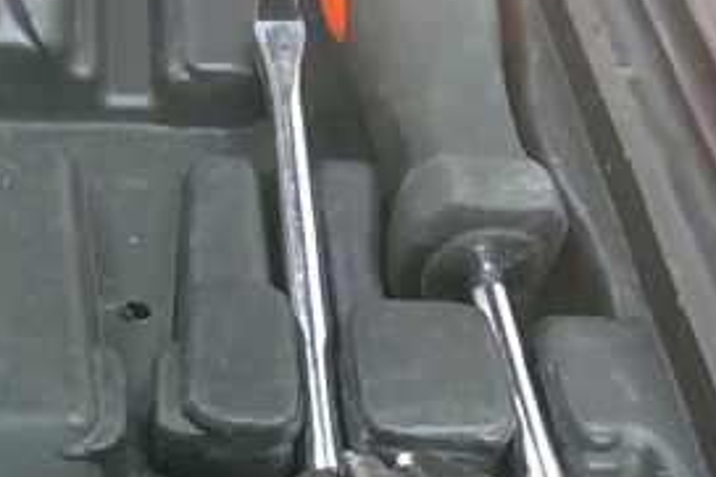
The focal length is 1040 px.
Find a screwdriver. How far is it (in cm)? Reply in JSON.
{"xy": [477, 222], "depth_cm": 13.0}
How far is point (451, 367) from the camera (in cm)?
12.0
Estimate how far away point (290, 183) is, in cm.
13.4
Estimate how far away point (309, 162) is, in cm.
14.6
